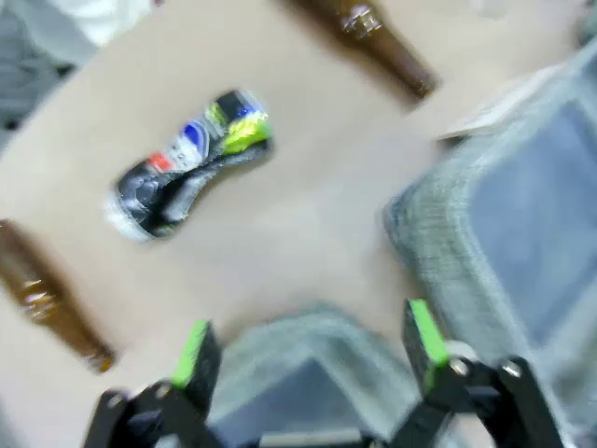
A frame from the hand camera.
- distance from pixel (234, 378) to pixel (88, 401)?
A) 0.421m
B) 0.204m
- B)
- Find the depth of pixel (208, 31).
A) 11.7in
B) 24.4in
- A)
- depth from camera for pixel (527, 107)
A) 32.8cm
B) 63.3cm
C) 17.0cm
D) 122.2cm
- C)
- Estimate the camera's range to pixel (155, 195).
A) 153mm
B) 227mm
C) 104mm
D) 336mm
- B)
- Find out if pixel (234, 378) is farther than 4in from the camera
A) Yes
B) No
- A)
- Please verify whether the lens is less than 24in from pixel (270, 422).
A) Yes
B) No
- A)
